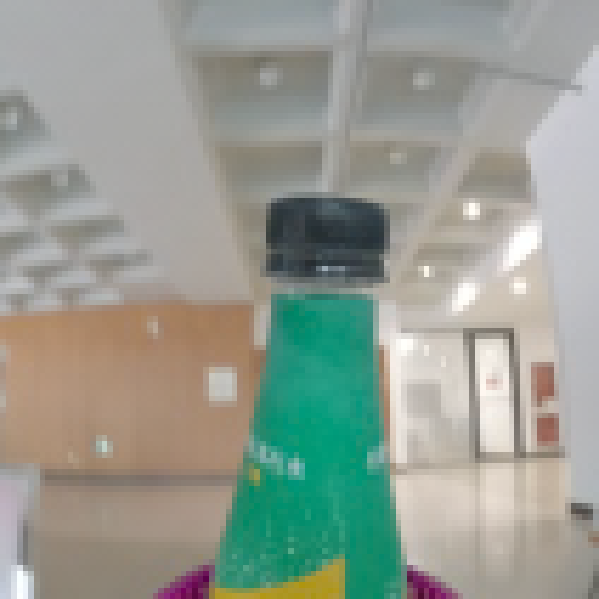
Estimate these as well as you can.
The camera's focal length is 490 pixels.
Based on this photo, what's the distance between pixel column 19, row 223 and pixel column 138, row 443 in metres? 3.97 meters
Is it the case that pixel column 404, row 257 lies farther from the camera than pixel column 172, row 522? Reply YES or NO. YES
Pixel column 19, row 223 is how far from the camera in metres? 4.75 meters
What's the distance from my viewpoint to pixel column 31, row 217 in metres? 4.60 meters
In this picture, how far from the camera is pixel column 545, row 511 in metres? 3.23 meters
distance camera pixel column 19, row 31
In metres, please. 2.15 meters
